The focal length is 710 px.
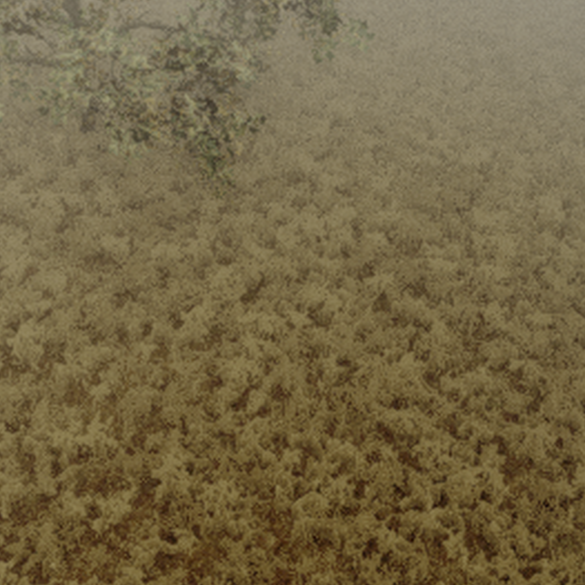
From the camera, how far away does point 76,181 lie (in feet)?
50.5

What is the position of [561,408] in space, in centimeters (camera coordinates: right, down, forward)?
(475, 195, 1270)

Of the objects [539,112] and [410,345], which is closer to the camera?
[410,345]

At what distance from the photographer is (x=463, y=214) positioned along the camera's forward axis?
55.1ft

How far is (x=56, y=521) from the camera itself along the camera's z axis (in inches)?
425

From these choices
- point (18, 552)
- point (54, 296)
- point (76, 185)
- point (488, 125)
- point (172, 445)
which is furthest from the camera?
point (488, 125)

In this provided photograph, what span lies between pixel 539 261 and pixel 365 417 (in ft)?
19.4

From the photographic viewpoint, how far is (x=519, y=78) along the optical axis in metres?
21.6

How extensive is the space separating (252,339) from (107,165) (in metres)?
5.79

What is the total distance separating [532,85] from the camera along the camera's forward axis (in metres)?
22.4

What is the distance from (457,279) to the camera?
15128mm

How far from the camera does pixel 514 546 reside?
11261mm

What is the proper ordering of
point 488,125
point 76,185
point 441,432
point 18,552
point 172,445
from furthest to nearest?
point 488,125 > point 76,185 > point 441,432 > point 172,445 > point 18,552

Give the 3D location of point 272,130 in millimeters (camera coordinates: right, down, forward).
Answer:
(-502, -4331, 18458)

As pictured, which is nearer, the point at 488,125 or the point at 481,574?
the point at 481,574

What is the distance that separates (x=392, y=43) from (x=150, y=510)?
17.8 m

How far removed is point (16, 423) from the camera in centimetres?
1180

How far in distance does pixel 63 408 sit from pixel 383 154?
982cm

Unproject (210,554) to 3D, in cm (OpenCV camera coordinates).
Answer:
(-103, 341, 1082)

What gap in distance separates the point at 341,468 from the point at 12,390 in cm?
512

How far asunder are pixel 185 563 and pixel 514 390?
19.8 feet

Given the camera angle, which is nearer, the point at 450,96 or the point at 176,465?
the point at 176,465

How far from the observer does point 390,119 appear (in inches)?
757
